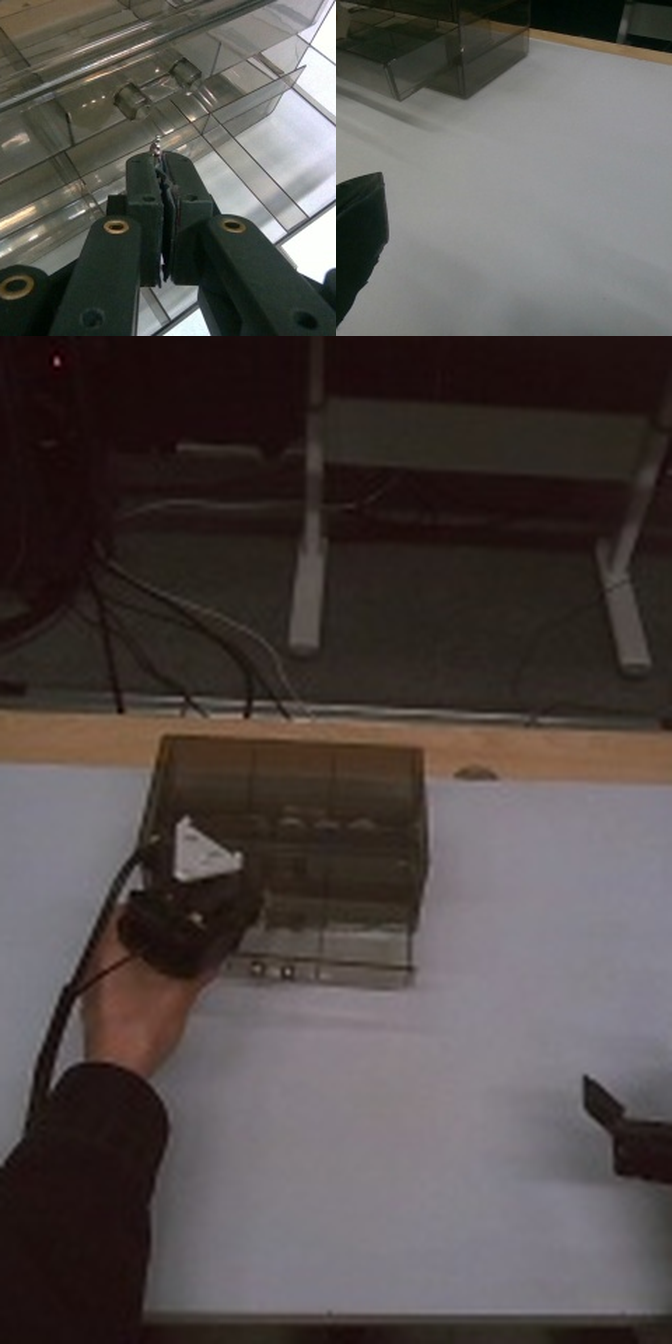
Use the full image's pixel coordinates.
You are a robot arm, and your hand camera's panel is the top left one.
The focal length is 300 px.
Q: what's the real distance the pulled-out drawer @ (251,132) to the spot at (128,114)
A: 13.9 centimetres
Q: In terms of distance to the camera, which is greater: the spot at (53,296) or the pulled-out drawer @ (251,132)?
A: The pulled-out drawer @ (251,132)
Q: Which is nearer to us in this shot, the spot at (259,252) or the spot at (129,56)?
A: The spot at (259,252)
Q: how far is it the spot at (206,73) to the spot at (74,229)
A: 10.8 centimetres
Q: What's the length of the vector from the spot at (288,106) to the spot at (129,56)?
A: 17.9 centimetres
